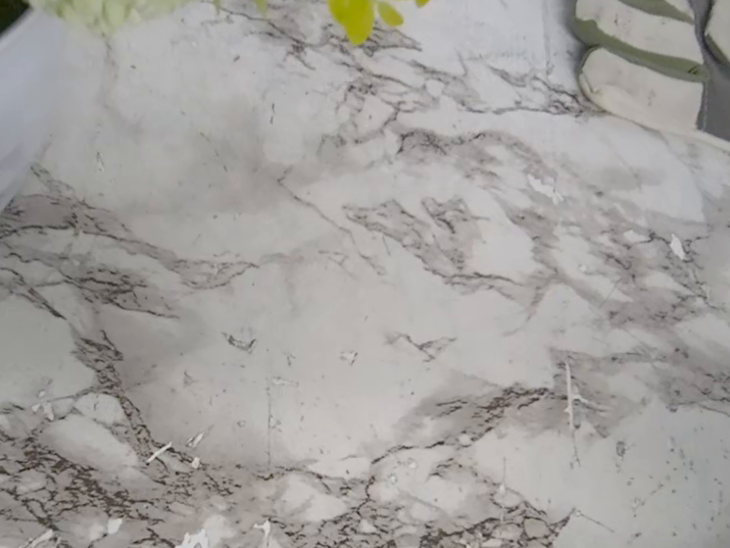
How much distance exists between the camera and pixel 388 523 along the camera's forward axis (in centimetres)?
26.7

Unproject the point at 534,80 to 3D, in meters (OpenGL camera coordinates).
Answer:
(0.085, 0.091, -0.393)

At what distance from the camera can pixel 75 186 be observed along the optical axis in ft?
0.85

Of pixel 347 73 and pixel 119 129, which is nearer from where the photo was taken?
pixel 119 129

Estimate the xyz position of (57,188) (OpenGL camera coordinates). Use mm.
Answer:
(-124, 32, -256)

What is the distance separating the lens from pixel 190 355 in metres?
0.26

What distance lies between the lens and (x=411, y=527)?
0.27 m

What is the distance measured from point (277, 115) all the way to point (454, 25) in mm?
118

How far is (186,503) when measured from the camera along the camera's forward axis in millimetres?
234

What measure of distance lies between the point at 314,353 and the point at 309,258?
4.1 cm

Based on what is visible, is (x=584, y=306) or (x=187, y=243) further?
(x=584, y=306)

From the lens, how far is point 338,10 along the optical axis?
0.666 feet

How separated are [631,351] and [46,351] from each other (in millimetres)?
280

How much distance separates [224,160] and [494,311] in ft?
0.46

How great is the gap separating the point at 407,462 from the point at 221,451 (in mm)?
81

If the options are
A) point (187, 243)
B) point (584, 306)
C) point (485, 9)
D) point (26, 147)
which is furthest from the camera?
point (485, 9)

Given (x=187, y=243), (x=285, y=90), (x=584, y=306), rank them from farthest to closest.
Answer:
(x=584, y=306), (x=285, y=90), (x=187, y=243)

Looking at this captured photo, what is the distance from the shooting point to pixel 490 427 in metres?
0.30

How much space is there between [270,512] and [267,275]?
0.307 ft

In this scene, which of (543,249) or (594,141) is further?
(594,141)

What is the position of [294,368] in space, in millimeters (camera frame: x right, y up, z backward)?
(-30, -38, -273)

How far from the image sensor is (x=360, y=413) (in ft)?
0.92

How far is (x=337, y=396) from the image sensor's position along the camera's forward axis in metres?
0.28
